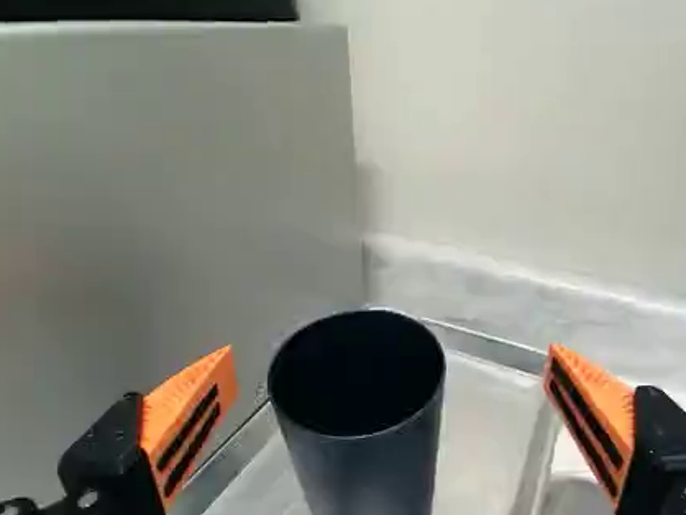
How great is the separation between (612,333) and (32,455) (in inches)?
17.70

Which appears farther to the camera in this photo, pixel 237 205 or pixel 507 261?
pixel 507 261

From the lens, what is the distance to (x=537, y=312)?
1.300 ft

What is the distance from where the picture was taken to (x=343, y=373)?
23.7cm

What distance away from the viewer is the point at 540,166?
36.1cm

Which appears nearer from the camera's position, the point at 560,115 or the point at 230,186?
the point at 230,186

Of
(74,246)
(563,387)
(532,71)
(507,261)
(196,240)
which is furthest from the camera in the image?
(507,261)

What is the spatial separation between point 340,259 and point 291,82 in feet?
0.57

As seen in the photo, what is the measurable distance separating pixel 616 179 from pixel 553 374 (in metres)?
0.26

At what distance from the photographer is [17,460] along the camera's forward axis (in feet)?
0.68

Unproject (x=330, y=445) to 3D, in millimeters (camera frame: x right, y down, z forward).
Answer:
(-5, 79, 165)

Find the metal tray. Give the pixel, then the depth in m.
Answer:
[483,432], 0.335 m

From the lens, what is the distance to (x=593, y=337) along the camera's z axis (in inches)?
14.61

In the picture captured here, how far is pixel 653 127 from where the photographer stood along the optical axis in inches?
11.73

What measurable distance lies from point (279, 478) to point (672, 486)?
0.30 metres

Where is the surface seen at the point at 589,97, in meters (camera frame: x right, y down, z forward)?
(0.211, -0.137, 0.316)

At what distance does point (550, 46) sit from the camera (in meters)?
0.32

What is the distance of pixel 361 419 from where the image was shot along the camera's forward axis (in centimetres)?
24.9
